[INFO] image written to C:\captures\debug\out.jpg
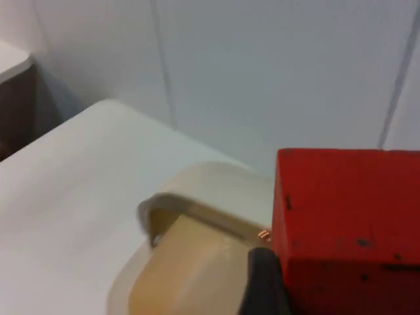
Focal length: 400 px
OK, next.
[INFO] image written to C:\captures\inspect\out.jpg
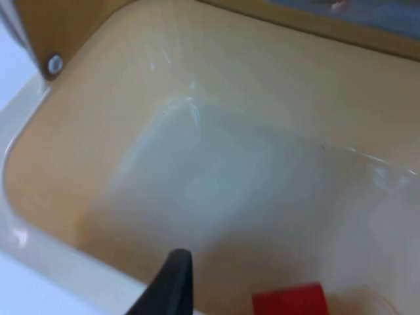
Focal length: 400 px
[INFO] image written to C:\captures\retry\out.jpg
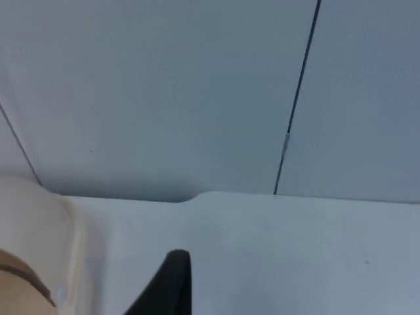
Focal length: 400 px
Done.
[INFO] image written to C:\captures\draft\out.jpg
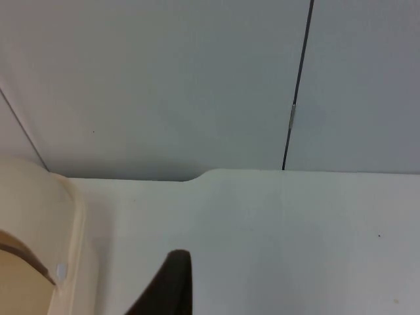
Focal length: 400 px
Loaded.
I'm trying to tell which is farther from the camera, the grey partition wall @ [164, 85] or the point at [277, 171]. The point at [277, 171]
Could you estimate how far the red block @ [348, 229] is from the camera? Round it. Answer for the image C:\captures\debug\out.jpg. 4 inches
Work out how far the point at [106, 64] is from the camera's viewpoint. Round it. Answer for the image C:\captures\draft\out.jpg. 19 inches
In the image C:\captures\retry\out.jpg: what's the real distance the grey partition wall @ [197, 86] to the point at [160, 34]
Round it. 3 inches
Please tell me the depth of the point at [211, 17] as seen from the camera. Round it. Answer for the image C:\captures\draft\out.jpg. 17 inches
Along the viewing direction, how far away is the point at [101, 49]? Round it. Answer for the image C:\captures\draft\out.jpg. 19 inches
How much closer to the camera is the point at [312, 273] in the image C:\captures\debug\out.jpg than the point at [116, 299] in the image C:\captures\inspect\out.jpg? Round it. 5 inches
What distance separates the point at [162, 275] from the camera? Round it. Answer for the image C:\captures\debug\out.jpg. 19 inches
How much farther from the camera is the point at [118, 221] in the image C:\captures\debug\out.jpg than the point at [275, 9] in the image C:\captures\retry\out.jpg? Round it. 11 inches
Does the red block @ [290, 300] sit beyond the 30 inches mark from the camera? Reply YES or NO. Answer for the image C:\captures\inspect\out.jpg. NO
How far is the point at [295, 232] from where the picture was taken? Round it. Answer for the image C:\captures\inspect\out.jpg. 14 inches
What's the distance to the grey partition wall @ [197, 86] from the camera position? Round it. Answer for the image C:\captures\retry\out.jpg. 19 inches
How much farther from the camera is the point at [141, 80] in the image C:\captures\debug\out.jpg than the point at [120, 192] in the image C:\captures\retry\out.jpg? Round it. 5 inches
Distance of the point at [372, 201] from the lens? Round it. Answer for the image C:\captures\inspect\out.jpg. 15 inches
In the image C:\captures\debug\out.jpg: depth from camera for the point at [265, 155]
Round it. 28 inches
